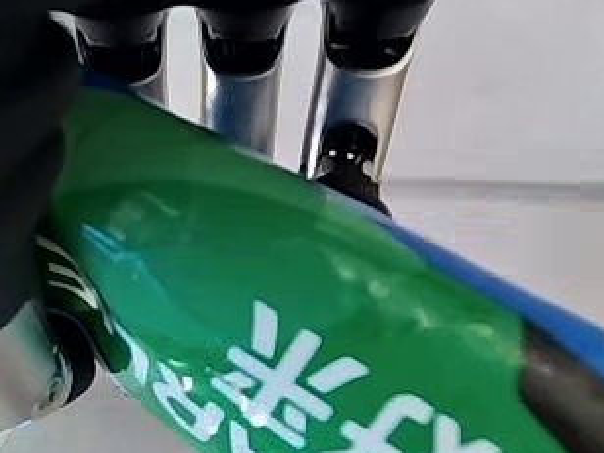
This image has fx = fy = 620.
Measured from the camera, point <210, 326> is 3.2 inches away.
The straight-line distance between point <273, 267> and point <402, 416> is 1.0 inches.
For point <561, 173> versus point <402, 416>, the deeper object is point <561, 173>.
